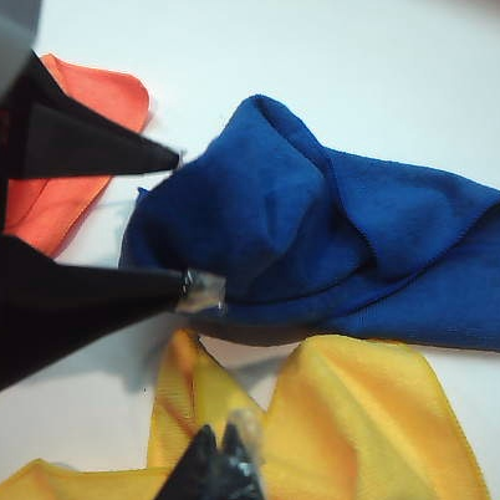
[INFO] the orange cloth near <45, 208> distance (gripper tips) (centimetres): 34.2
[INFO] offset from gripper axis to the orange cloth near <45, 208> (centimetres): left by 15.8, then down by 12.2
